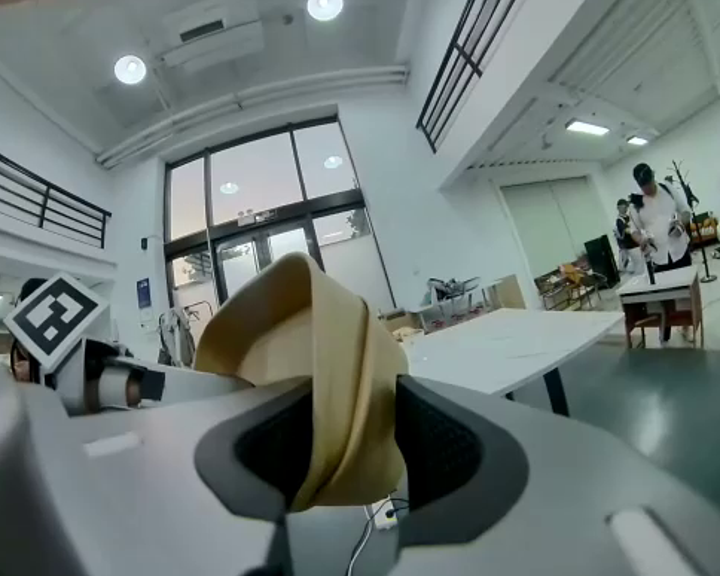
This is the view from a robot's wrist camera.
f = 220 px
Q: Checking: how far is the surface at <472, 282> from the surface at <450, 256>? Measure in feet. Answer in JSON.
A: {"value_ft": 2.2}
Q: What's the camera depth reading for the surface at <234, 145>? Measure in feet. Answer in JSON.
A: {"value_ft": 11.1}
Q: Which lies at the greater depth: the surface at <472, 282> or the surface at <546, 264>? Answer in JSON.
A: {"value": "surface at <546, 264>"}
